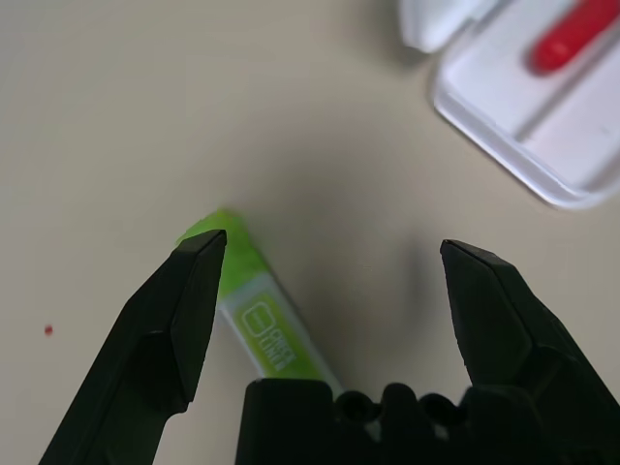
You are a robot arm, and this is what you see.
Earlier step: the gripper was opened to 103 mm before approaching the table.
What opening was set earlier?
103 mm
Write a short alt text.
Robot gripper above a green and white item, near an open white case.
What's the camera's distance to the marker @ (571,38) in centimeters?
Depth: 14.8 cm.
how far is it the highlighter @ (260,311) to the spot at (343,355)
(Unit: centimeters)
They're about 3.9 cm apart.
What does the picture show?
A black gripper is over a pale surface with a green and white object between its fingers and an open white case holding a red item at the top right.
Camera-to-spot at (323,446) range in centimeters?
I'd say 5.5 cm.
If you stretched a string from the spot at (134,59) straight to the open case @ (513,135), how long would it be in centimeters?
It comes to 18.1 cm.
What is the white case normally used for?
Storing small items
